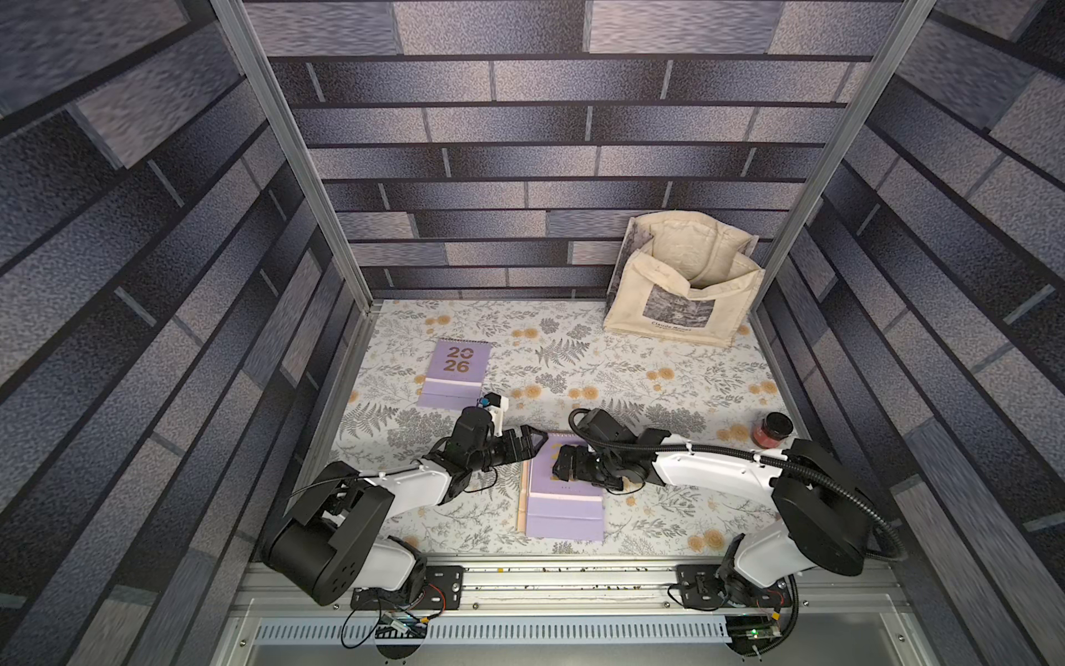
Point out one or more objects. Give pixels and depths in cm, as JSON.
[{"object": "aluminium base rail", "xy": [639, 605], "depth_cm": 74.6}, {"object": "cream canvas tote bag", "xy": [692, 277], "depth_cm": 113.5}, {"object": "red jar black lid", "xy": [775, 427], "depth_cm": 92.1}]
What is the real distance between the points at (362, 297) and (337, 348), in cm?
18.8
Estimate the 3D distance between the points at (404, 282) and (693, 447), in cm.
96.5
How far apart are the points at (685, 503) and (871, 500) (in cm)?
43.0
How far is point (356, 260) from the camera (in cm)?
115.4
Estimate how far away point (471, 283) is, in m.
1.234
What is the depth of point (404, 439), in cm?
94.8
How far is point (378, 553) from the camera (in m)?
0.547
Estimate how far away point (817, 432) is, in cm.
97.3
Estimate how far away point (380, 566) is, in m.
0.566
